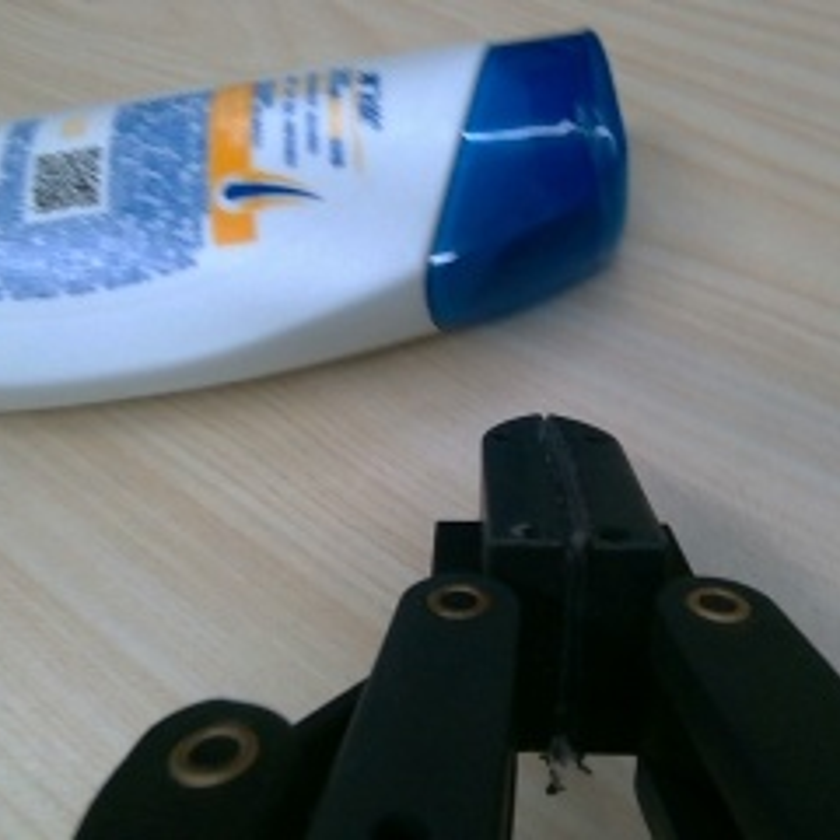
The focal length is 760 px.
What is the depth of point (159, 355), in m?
0.131
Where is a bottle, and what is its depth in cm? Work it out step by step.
Position in the image: (187, 239)
Edges: (152, 99), (200, 386)
Span in the image = sqrt((200 - 152)^2 + (386 - 99)^2) = 291 px
True span ≈ 5.2 cm
Distance = focal length * true span / span in the image = 760 * 5.2 / 291 = 13.6 cm
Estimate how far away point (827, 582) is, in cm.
12.3
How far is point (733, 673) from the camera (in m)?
0.062
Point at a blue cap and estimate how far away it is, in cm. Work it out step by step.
Position in the image: (537, 183)
Edges: (458, 164), (623, 210)
Span in the image = sqrt((623 - 458)^2 + (210 - 164)^2) = 171 px
True span ≈ 3.1 cm
Distance = focal length * true span / span in the image = 760 * 3.1 / 171 = 13.8 cm
